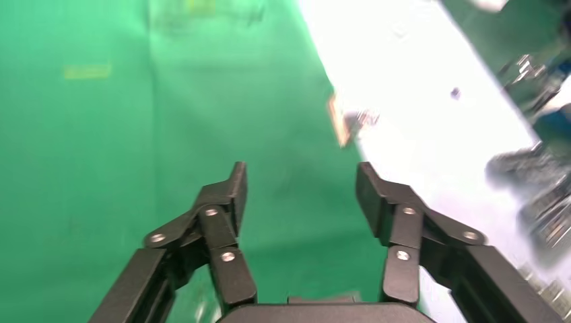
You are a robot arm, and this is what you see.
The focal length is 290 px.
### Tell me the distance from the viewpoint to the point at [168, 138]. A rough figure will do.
About 26 cm.

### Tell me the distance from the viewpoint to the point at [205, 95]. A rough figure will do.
About 30 cm.

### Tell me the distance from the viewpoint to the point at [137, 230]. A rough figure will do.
About 22 cm.

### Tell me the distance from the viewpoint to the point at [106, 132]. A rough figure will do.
About 25 cm.

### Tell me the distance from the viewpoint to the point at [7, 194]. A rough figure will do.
About 21 cm.

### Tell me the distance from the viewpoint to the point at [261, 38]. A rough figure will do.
About 36 cm.

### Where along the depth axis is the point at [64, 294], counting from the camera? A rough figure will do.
About 19 cm.

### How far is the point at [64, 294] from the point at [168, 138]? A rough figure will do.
About 14 cm.

